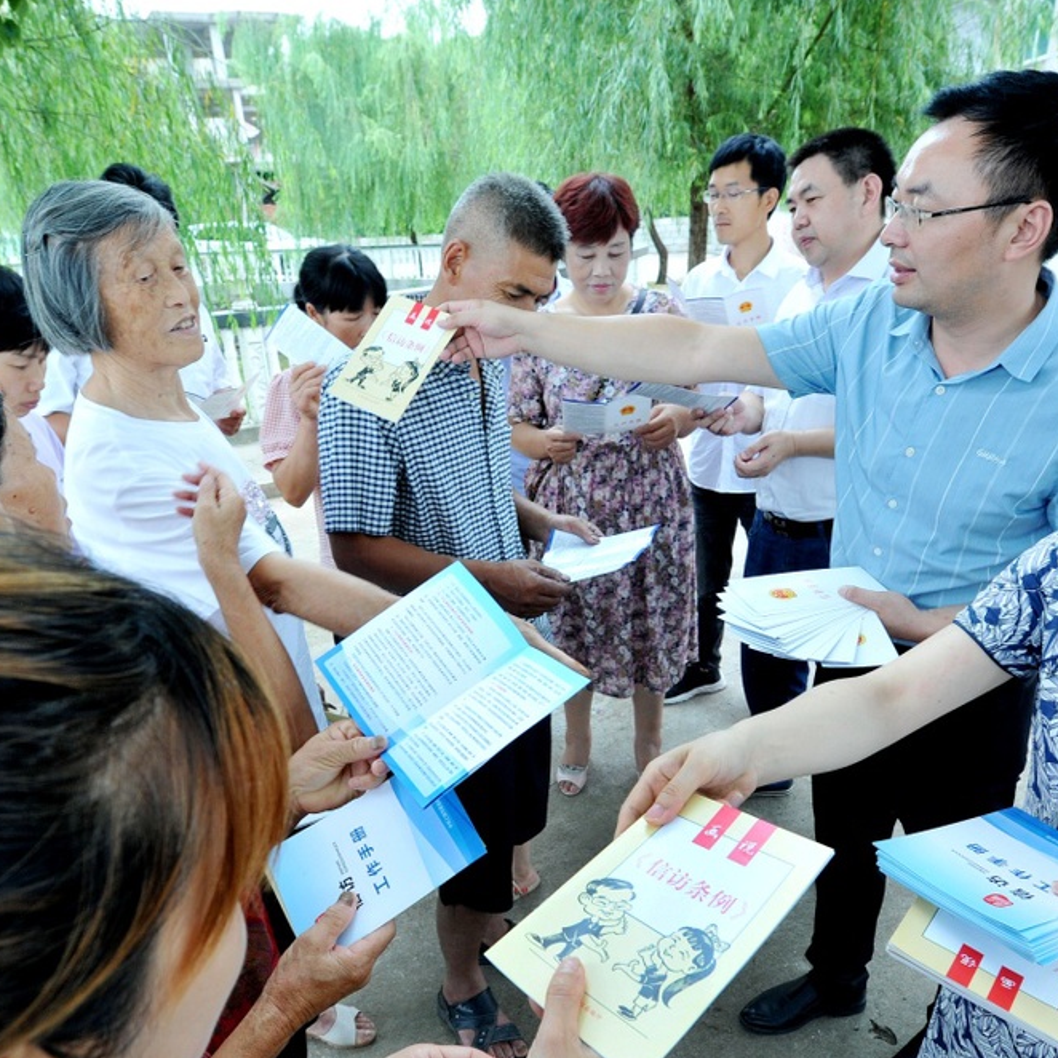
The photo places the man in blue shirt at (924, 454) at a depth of 5.9 ft.
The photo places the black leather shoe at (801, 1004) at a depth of 7.0 ft.
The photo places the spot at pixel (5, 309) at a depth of 7.8 ft.
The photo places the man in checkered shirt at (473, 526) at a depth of 6.8 ft.
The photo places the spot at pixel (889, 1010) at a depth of 7.1 ft.
